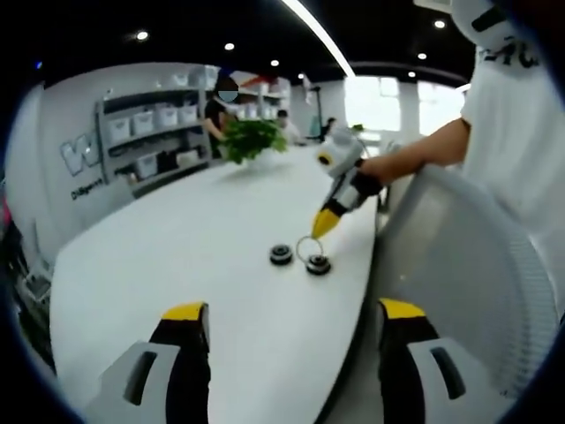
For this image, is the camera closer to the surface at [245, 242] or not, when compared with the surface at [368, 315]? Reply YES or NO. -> NO.
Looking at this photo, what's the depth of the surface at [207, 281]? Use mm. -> The surface at [207, 281] sits about 296 mm away.
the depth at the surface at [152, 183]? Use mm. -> Close to 2083 mm.
